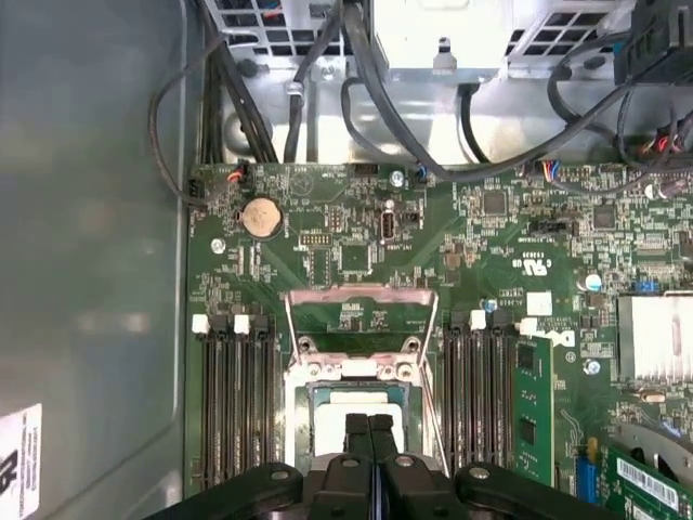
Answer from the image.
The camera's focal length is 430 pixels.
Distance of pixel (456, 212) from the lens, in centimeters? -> It's 22.7 centimeters away.
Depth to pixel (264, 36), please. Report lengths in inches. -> Around 8.7 inches.
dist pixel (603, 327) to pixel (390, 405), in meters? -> Somewhere around 0.119 meters.
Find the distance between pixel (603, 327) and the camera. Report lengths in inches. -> The camera is 8.8 inches from pixel (603, 327).
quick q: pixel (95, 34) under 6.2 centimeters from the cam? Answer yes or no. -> no
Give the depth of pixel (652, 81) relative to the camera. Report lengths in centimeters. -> Close to 18.2 centimeters.
